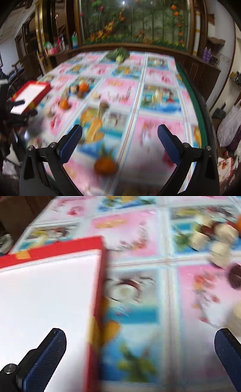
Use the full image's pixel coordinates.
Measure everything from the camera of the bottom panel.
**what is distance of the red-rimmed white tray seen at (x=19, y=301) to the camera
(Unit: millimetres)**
207 millimetres.

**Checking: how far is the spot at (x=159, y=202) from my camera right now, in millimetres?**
302 millimetres.

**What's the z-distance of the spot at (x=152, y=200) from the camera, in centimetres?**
31.4 centimetres.

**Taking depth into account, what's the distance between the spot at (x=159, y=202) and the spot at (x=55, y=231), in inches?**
8.0 inches.

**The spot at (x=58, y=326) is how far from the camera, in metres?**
0.173 metres.

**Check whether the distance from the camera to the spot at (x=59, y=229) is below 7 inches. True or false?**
False.

